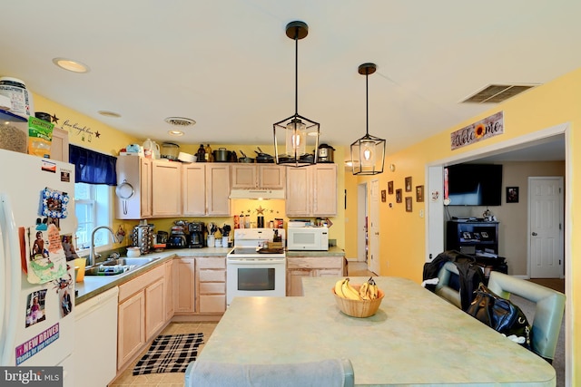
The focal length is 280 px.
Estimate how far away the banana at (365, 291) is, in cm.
146.1
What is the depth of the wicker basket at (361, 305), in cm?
141.6
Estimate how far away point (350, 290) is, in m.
1.492
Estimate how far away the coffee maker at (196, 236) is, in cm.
389.5
